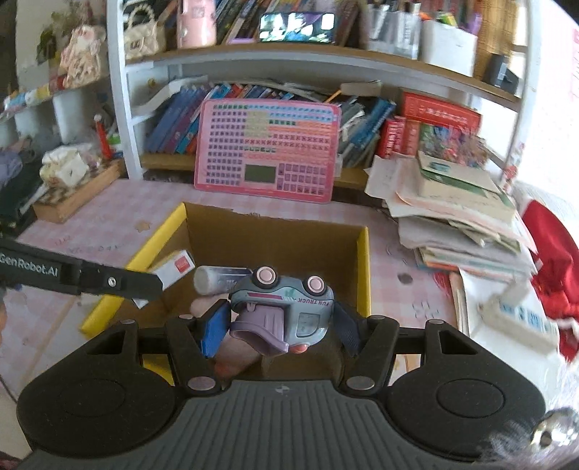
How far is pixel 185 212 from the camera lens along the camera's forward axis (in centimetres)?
34.2

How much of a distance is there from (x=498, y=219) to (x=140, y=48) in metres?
0.826

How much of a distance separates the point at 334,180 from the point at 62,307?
1.904 feet

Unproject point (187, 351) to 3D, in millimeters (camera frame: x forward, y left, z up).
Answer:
(69, 26, -31)

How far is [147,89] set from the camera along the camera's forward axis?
63.4 cm

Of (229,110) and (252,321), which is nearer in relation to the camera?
(252,321)

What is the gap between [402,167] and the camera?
51.7 cm

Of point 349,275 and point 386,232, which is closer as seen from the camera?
point 349,275

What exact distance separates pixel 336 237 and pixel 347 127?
14.19 inches

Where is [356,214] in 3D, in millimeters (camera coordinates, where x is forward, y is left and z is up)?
(544, -157, 56)

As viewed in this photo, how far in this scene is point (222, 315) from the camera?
0.117m

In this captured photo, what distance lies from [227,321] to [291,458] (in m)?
0.090

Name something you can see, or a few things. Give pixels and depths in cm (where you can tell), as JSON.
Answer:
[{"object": "staple box", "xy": [170, 269], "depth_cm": 18.2}, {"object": "grey-blue toy truck", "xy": [286, 307], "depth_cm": 12.8}, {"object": "pink learning tablet", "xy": [268, 148], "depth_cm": 55.6}, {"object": "white power strip", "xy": [521, 318]}]

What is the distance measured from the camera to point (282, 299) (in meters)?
0.128

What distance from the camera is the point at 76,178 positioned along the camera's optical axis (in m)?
0.553

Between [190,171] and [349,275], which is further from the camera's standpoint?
[190,171]

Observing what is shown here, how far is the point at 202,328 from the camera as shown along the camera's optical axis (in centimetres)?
9.6

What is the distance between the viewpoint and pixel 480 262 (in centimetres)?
36.7
